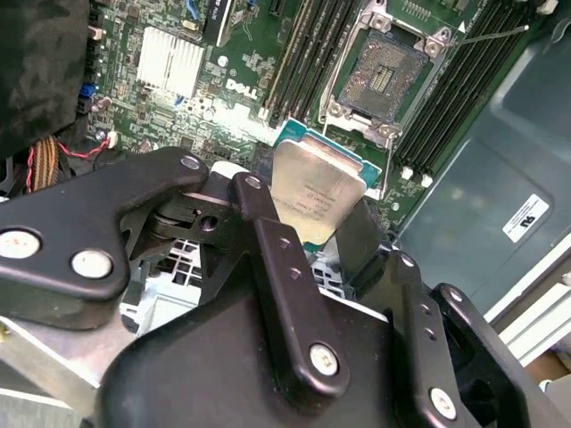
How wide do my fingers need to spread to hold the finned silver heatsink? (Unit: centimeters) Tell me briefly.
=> The estimated width of the finned silver heatsink is 4.4 centimeters.
